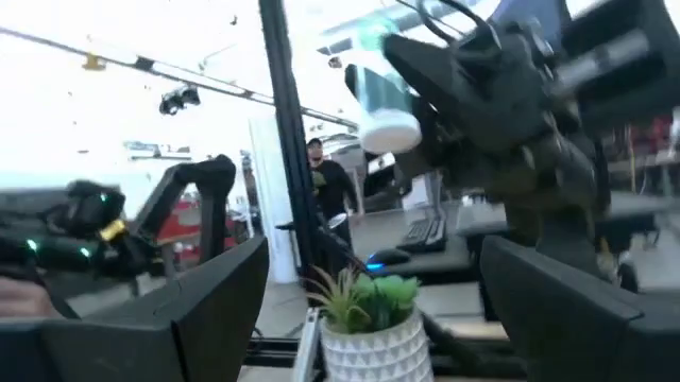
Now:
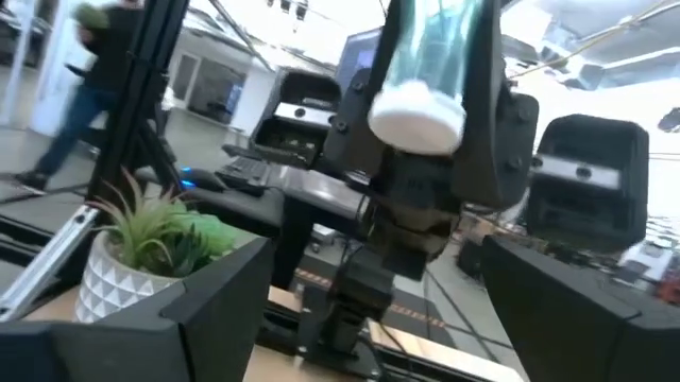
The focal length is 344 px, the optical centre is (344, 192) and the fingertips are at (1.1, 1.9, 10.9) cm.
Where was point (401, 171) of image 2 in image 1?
[458, 161]
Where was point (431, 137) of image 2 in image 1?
[401, 136]
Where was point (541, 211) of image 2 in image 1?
[596, 113]
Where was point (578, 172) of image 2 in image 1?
[597, 63]
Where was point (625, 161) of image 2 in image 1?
[640, 18]
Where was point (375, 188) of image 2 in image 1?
[454, 182]
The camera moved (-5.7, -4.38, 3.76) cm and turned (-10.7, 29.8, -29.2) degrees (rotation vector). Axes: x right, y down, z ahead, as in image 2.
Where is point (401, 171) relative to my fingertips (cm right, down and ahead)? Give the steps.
In image 1: (458, 161)
Lens distortion: small
Corrected for the turn = (458, 161) rotated by (10.7, -29.8, 29.2) degrees = (299, 113)
Parallax in x = 299 − 401 = -102 px
Pixels from centre = 299 − 344 = -45 px
Depth = (focal length × move right − pixels from centre × move ahead) ÷ parallax = (344 × (-5.7) − (-45) × 3.76) ÷ (-102) = (-1960.8 − (-169.2)) ÷ (-102) = -1791.6 ÷ (-102) = 17.6 cm
Right of the camera = (x − centre x) × depth ÷ focal length = (401 − 344) × 17.6 ÷ 344 = 2.9 cm
Down from the camera = (y − centre y) × depth ÷ focal length = (171 − 192) × 17.6 ÷ 344 = -1.1 cm
Offset = (right, down, depth) − fingertips = (2.9, -1.1, 17.6) − (1.1, 1.9, 10.9) = (1.8, -3.0, 6.7) cm
Between the fingers? no
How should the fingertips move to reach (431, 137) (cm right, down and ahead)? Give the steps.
In image 1: (401, 136)
Lens distortion: small
Corrected for the turn = (401, 136) rotated by (10.7, -29.8, 29.2) degrees = (263, 57)
Parallax in x = 263 − 431 = -168 px
Pixels from centre = 263 − 344 = -81 px
Depth = (focal length × move right − pixels from centre × move ahead) ÷ parallax = (344 × (-5.7) − (-81) × 3.76) ÷ (-168) = (-1960.8 − (-304.56)) ÷ (-168) = -1656.24 ÷ (-168) = 9.9 cm
Right of the camera = (x − centre x) × depth ÷ focal length = (431 − 344) × 9.9 ÷ 344 = 2.5 cm
Down from the camera = (y − centre y) × depth ÷ focal length = (137 − 192) × 9.9 ÷ 344 = -1.6 cm
Offset = (right, down, depth) − fingertips = (2.5, -1.6, 9.9) − (1.1, 1.9, 10.9) = (1.4, -3.5, -1.0) cm
Between the fingers? no
